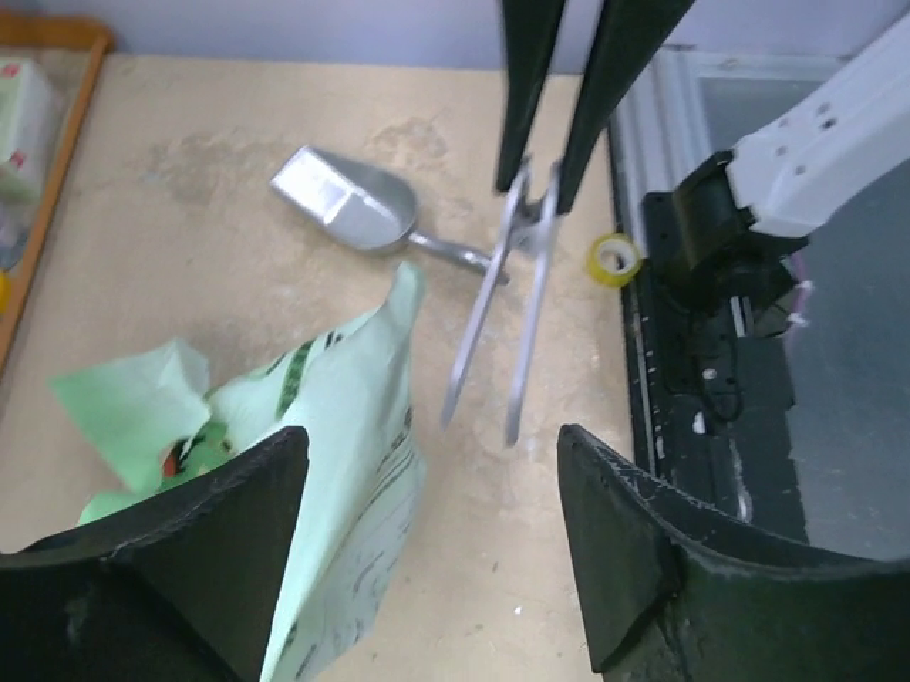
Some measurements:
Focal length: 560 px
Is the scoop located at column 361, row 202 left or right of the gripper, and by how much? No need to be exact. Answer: Looks like 8 cm left.
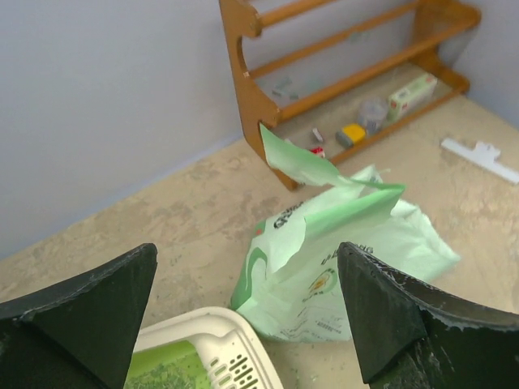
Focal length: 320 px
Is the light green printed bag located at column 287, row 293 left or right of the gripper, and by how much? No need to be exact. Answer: Looks like 3 cm right.
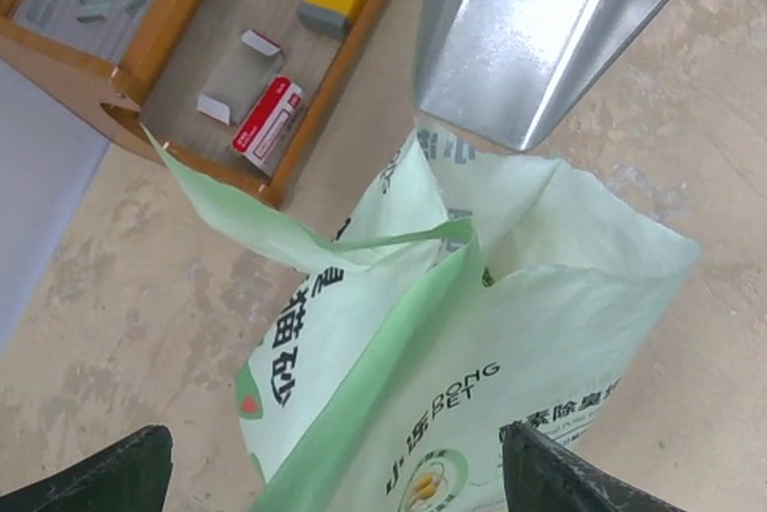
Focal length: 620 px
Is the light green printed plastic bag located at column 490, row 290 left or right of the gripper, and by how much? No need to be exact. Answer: Looks like 5 cm right.
